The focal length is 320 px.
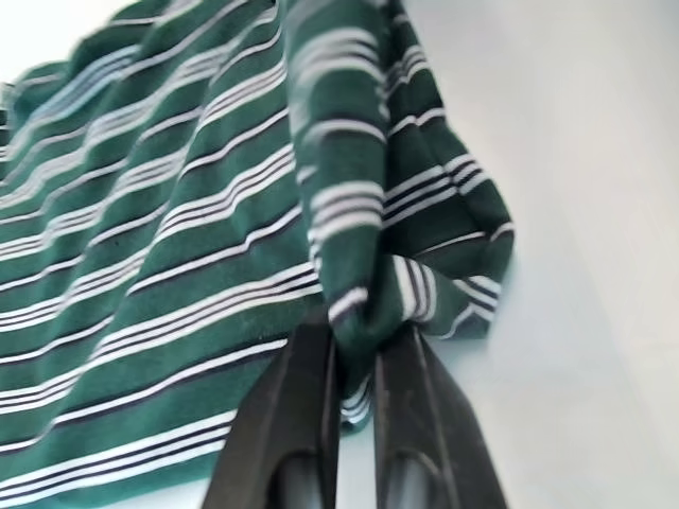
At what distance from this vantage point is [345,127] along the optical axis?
93 mm

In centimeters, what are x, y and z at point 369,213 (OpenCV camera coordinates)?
(0.6, -1.6, 8.2)

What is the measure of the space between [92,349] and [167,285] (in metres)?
0.055

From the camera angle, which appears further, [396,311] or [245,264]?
[245,264]

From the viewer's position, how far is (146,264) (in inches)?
5.52

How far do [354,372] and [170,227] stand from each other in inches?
4.48

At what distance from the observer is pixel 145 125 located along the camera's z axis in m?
0.176

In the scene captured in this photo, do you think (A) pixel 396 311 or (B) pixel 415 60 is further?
(B) pixel 415 60

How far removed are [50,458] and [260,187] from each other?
14.7 centimetres

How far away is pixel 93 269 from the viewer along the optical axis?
0.161 m

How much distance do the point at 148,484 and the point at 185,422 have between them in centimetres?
3.2

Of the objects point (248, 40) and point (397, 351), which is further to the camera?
point (248, 40)

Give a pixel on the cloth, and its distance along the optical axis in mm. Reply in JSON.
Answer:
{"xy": [365, 286], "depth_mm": 73}

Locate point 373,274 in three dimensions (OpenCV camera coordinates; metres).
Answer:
(0.006, -0.001, 0.076)

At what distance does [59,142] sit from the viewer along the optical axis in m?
0.205

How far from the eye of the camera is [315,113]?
9.7cm

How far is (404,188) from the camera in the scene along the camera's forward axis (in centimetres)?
11.0

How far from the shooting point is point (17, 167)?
0.208 meters
